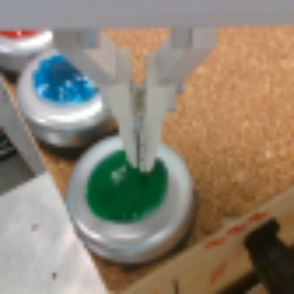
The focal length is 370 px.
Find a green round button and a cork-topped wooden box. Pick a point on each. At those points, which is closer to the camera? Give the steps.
Green round button: at (131, 190), depth: about 18.2 cm
Cork-topped wooden box: at (229, 106), depth: about 25.5 cm
Comparison: 18.2 < 25.5
Closer to the camera: green round button
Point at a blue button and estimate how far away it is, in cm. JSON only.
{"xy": [61, 85], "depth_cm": 22.0}
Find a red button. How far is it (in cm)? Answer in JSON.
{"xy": [22, 40], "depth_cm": 25.4}
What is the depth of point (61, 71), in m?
0.22
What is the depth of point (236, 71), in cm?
27.1
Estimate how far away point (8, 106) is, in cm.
124.5
